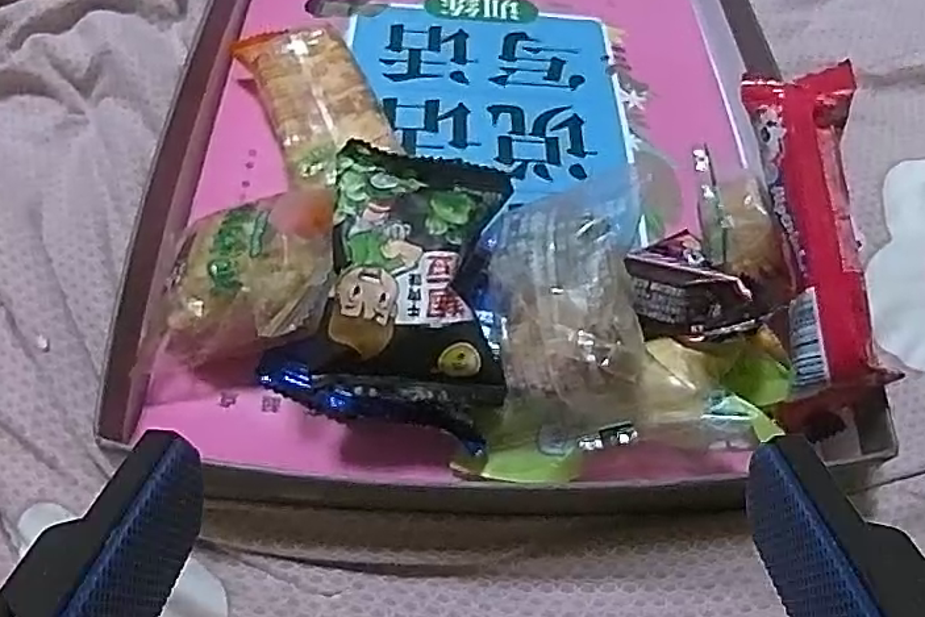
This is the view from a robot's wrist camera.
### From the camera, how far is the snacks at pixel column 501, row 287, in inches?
8.3 in

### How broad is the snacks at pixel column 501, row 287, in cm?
3.7 cm

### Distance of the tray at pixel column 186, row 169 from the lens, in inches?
10.4 in

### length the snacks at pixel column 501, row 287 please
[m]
0.070 m

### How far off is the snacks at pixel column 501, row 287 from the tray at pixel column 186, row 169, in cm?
12.4 cm

